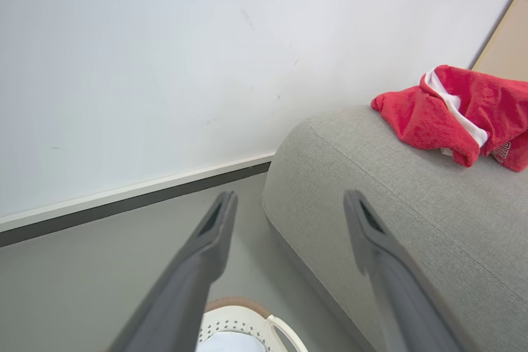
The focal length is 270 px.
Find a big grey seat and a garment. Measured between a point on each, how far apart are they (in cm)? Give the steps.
Big grey seat: pixel (510, 235), depth ≈ 32.7 cm
Garment: pixel (471, 113), depth ≈ 38.2 cm
Offset across the image ≈ 16.9 cm
Depth offset = 38.2 − 32.7 = 5.5 cm
Total distance = √(offset across the image² + depth offset²) = √(16.9² + 5.5²) = 17.8 cm
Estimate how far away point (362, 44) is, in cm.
78.7
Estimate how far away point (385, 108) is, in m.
0.495
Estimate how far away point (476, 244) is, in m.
0.323
